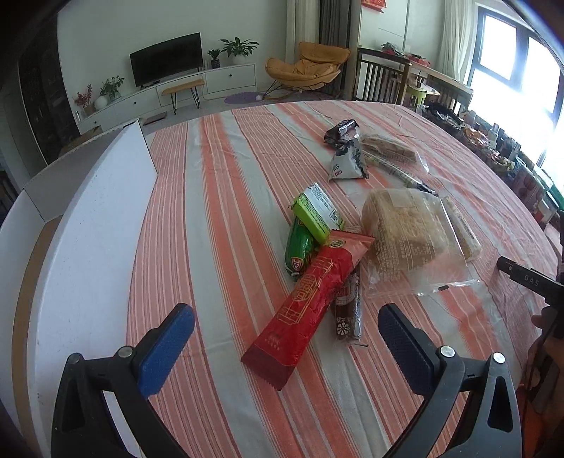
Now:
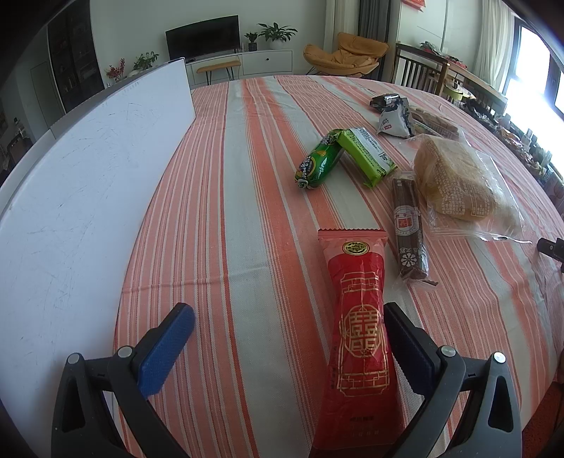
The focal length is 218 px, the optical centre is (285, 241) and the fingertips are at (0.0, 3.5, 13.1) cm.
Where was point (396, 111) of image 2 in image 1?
[347, 155]
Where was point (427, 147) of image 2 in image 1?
[371, 206]
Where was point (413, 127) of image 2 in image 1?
[366, 164]
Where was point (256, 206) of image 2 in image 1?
[219, 289]
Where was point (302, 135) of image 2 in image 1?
[256, 196]
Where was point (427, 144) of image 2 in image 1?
[371, 203]
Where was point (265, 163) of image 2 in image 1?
[224, 240]
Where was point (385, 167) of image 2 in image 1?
[334, 227]
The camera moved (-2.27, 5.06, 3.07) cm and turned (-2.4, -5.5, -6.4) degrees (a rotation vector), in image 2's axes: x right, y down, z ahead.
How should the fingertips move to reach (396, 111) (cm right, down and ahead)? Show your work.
Same point in image 1: (347, 155)
Lens distortion: too large to triangulate
Depth by eye ≈ 20.2 cm
Right of the camera ≈ 13.4 cm
Down from the camera ≈ -15.7 cm
From the fingertips = (right, down, depth) - fingertips = (13.4, -15.7, 20.2) - (0.0, 3.5, 13.1) = (13.4, -19.2, 7.1) cm
Between the fingers? no
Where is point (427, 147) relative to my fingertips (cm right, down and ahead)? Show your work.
Same point in image 1: (371, 206)
Lens distortion: too large to triangulate
Depth by eye ≈ 14.4 cm
Right of the camera ≈ 12.2 cm
Down from the camera ≈ -8.1 cm
From the fingertips = (right, down, depth) - fingertips = (12.2, -8.1, 14.4) - (0.0, 3.5, 13.1) = (12.2, -11.6, 1.3) cm
Between the fingers? no
